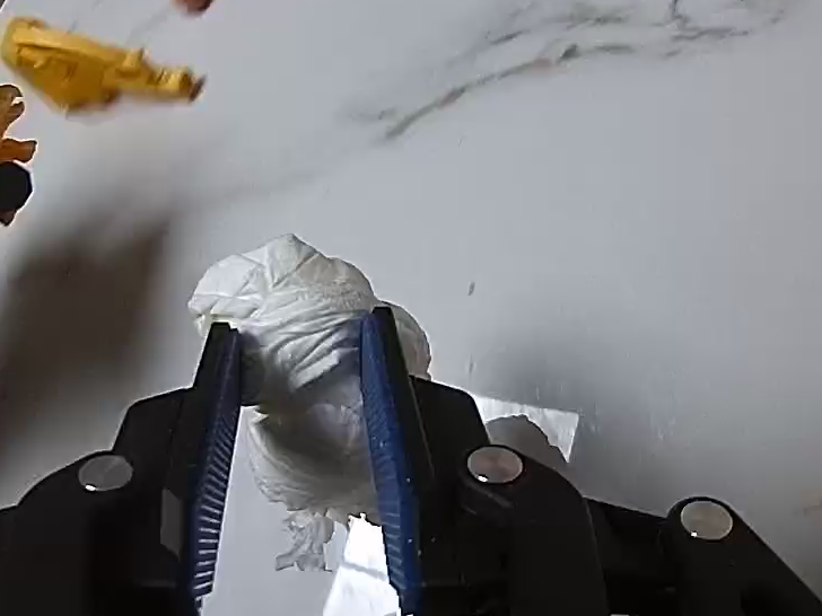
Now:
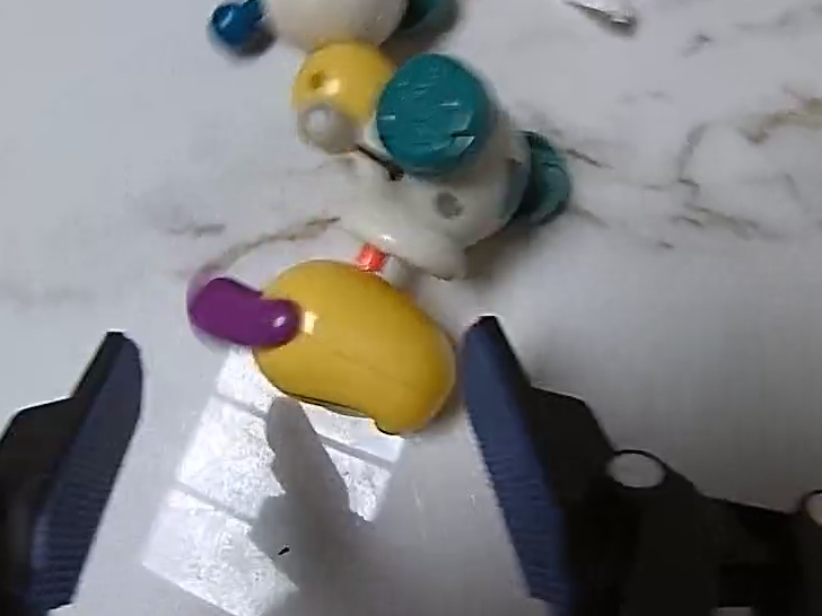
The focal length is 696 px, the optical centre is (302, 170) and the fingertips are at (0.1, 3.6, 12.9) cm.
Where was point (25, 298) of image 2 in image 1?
[264, 190]
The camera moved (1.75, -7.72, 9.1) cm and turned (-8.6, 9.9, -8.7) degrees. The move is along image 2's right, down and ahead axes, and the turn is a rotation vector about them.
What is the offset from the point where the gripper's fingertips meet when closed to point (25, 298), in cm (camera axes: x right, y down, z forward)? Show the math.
In image 1: (264, 190)
Lens distortion: large, but it mostly cancels out here
With the camera's turn undone = (264, 190) rotated by (8.6, -9.9, 8.7) degrees = (146, 69)
Disparity in y = 69 - 298 = -229 px
Pixels from centre = 69 - 170 = -101 px
Depth = (focal length * move down - pixels from centre * move ahead) / disparity = (696 * (-7.72) - (-101) * 9.1) / (-229) = (-5373.12 - (-919.1)) / (-229) = -4454.02 / (-229) = 19.4 cm
Right of the camera ~ -8.3 cm
Down from the camera ~ 3.8 cm
Offset = (right, down, depth) - fingertips = (-8.3, 3.8, 19.4) - (0.1, 3.6, 12.9) = (-8.4, 0.2, 6.5) cm
Would the fingertips close on that exact spot? no
